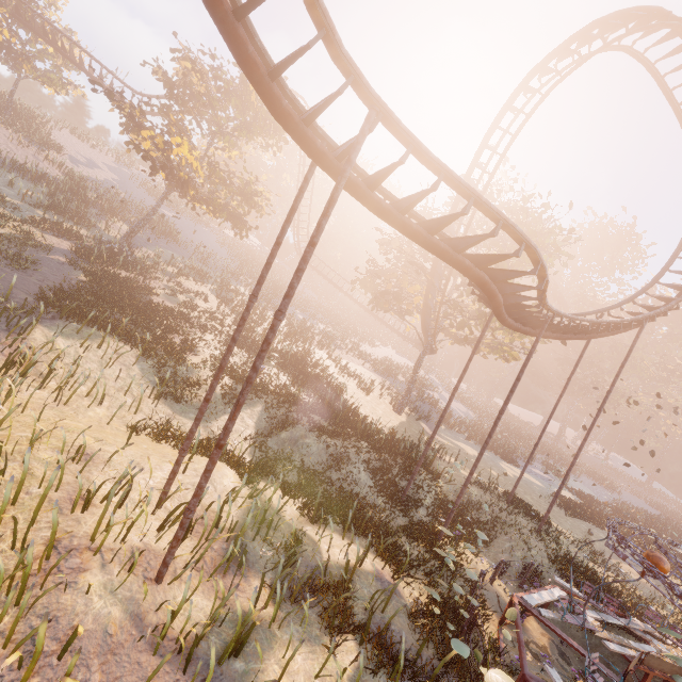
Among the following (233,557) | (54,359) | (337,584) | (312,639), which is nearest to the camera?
(312,639)

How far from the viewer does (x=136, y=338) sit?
15.6m

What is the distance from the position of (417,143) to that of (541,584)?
16.4 metres

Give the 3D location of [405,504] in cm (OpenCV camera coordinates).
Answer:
(279, 709, 1478)

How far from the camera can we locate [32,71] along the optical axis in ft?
101

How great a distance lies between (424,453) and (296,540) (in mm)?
6989

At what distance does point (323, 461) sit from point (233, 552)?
6818 mm

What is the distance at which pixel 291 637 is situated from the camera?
6.41 metres

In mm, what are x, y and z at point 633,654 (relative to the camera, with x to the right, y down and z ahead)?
(8598, 9225, 10023)

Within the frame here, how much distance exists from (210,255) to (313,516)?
3286 centimetres

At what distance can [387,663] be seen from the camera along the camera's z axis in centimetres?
681

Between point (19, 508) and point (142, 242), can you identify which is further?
point (142, 242)

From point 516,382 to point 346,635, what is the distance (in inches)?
384

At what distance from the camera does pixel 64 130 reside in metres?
43.8

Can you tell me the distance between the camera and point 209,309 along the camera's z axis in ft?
83.0

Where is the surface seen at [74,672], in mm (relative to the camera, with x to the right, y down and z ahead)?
(-3663, 4555, 4680)

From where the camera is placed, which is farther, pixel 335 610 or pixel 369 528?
pixel 369 528

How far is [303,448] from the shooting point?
588 inches

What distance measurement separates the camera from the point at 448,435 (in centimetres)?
3122

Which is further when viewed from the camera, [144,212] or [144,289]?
[144,212]

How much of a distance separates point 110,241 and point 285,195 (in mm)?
40122

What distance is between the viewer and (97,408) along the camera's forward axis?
11.4 metres

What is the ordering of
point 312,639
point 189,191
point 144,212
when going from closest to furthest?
point 312,639 → point 189,191 → point 144,212
